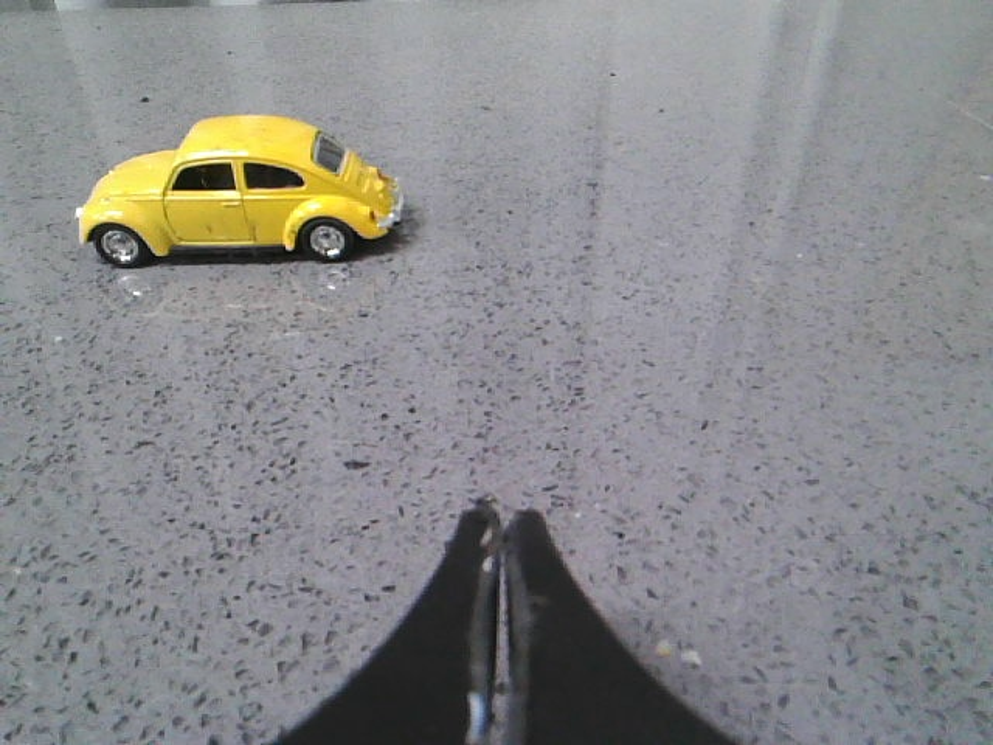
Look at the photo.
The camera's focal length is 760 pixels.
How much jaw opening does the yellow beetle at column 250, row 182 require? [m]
0.047 m
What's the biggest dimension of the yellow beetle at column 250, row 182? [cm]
10.5 cm
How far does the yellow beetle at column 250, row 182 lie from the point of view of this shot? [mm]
255 mm
